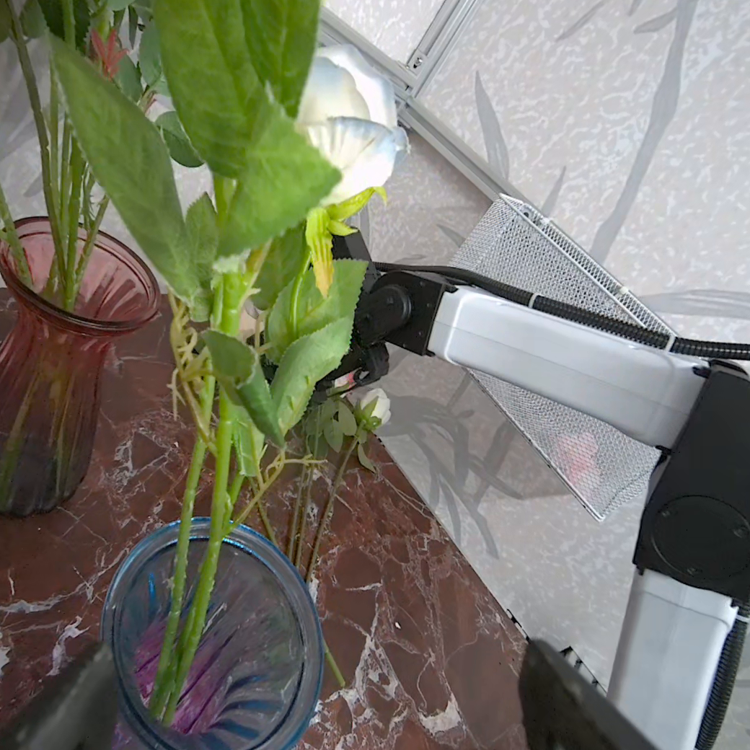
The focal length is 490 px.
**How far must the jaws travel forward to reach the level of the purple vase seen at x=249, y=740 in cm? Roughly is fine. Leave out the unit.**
6

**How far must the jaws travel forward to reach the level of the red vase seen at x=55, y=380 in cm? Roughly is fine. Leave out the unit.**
25

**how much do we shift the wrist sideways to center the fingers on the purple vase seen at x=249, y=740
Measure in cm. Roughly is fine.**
left 3

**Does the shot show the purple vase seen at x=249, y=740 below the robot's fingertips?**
yes

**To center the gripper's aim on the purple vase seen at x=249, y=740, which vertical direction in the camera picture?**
down

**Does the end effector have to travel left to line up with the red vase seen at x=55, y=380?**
yes

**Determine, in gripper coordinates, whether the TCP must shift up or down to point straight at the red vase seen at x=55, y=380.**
down

